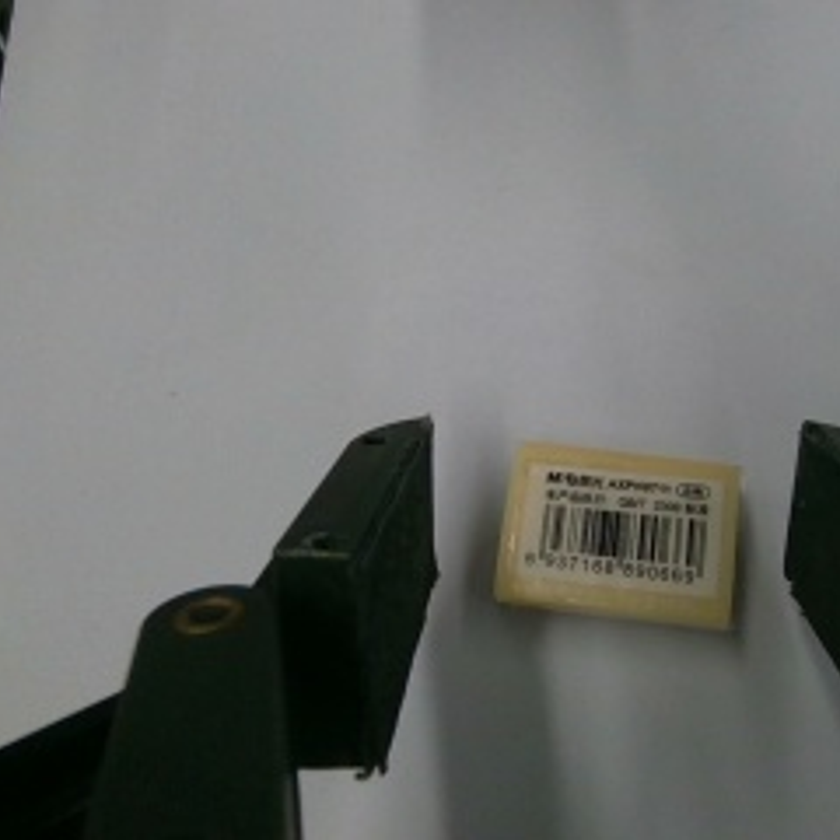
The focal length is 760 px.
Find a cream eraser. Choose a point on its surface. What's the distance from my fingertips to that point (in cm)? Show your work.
Where the fingertips would meet: pixel (598, 464), depth ≈ 11.2 cm
Cream eraser: pixel (617, 519), depth ≈ 10.5 cm
Forward = object depth − fingertip depth = 10.5 − 11.2 = -0.7 cm
Right of the fingertips ≈ 0.2 cm
Down from the fingertips ≈ 0.7 cm
Total distance = √(forward² + right² + down²) = √((-0.7)² + 0.2² + 0.7²) = 1.0 cm
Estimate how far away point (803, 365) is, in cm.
12.5
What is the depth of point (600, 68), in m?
0.148
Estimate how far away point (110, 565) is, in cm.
12.2
